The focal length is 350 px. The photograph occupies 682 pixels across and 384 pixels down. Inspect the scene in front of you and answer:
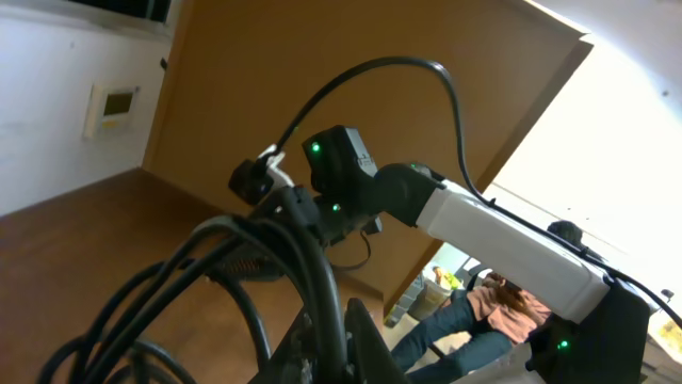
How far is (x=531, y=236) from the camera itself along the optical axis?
0.34 metres

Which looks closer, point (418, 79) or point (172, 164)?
point (418, 79)

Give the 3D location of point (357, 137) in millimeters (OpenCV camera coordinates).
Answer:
(20, -71, 441)

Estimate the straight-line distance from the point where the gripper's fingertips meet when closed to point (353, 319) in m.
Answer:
0.02

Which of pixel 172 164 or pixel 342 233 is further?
pixel 172 164

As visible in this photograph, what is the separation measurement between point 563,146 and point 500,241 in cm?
230.8

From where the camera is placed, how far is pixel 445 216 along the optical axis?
362mm

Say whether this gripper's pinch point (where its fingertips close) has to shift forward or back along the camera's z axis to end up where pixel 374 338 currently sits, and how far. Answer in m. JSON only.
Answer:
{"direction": "back", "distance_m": 0.026}

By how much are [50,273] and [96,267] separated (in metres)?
0.07

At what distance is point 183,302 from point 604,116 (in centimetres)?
252.9

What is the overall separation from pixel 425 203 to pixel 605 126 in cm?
241.2

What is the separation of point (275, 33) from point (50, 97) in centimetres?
46.9

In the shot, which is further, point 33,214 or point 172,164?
point 172,164

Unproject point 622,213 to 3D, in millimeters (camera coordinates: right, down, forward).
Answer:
(1898, 143, 2310)

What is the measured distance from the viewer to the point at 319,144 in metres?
0.42

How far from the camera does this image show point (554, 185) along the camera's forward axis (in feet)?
7.61

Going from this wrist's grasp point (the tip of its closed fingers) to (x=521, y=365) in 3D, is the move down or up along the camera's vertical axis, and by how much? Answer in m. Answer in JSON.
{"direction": "down", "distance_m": 0.146}

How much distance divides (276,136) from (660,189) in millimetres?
2599

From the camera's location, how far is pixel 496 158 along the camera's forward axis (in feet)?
2.75

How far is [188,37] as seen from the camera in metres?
0.86

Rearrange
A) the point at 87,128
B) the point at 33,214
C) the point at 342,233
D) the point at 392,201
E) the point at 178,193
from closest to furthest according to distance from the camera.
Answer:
the point at 392,201, the point at 342,233, the point at 33,214, the point at 87,128, the point at 178,193

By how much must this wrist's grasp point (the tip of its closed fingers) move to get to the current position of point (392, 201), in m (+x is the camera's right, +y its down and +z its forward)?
(0.057, -0.025, 0.282)

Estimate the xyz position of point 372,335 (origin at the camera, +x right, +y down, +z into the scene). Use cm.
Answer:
(0.6, 2.9, 7.1)

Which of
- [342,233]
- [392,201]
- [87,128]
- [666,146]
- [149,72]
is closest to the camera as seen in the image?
[392,201]

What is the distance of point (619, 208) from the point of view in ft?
7.55

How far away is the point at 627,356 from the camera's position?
0.973ft

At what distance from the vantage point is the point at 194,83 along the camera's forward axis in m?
0.90
